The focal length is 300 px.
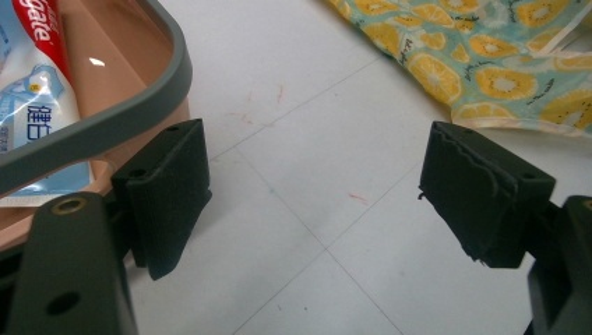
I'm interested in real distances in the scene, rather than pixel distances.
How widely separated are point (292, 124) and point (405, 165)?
0.291 feet

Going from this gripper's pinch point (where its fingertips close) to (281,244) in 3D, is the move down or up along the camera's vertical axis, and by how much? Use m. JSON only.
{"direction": "down", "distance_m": 0.051}

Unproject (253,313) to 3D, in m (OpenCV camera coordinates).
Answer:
(-0.023, 0.078, 0.161)

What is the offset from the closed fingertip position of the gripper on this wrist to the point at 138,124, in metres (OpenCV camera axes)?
(-0.065, -0.012, 0.008)

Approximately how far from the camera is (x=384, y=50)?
28.1 centimetres

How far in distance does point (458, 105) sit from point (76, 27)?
320 millimetres

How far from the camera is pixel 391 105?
25.1cm

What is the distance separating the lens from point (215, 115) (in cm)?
22.2

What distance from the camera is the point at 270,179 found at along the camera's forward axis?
202 mm

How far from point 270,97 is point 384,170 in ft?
0.341

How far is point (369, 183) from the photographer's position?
21.1 cm

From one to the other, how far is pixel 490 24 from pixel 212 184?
33.6 centimetres

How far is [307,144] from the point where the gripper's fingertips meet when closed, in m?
0.113

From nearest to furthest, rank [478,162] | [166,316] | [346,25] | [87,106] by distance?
[478,162], [166,316], [87,106], [346,25]

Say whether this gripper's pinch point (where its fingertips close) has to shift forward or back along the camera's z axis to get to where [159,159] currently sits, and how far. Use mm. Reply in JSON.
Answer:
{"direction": "back", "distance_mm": 28}

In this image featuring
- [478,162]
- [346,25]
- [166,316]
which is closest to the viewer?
[478,162]

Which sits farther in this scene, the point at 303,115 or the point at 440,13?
the point at 440,13

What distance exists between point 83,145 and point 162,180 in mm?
52

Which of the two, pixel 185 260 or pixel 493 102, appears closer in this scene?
pixel 185 260

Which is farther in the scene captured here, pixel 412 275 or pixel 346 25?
pixel 346 25

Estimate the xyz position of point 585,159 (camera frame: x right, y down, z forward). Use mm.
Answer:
(241, -7, 251)

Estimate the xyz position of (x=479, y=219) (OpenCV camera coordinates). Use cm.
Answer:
(4.9, 1.4, 8.0)

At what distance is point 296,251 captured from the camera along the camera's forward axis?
0.592 ft

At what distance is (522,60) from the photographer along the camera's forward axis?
28.9cm

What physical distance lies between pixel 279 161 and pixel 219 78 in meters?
0.088

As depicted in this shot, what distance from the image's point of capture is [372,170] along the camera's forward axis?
21.6cm

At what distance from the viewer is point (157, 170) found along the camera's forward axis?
2.94 inches
